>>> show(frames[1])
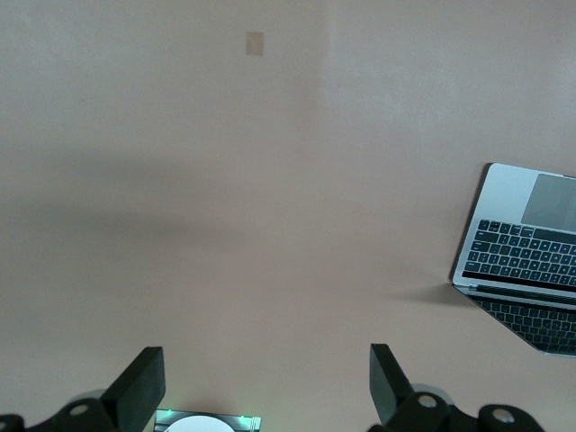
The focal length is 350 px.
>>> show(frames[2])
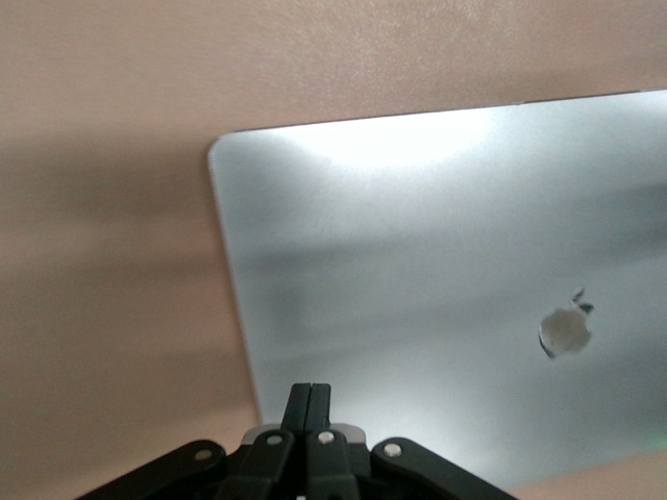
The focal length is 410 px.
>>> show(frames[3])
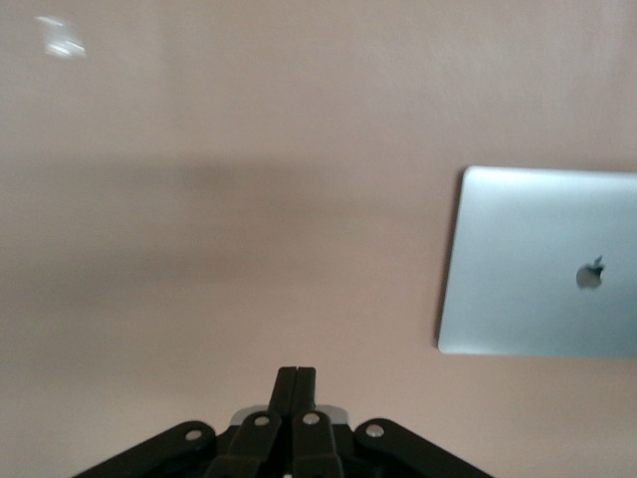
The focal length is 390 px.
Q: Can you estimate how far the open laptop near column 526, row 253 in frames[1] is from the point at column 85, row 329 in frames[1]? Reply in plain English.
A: Roughly 762 millimetres.
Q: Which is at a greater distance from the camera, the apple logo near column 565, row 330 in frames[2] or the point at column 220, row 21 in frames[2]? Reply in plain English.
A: The more distant is the apple logo near column 565, row 330 in frames[2].
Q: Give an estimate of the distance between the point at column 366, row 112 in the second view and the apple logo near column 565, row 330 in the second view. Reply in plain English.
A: Looks like 153 millimetres.
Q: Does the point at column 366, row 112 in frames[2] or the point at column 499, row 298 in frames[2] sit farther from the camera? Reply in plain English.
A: The point at column 499, row 298 in frames[2] is the farther one.
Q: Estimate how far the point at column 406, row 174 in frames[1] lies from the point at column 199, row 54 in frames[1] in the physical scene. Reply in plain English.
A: It comes to 350 millimetres.
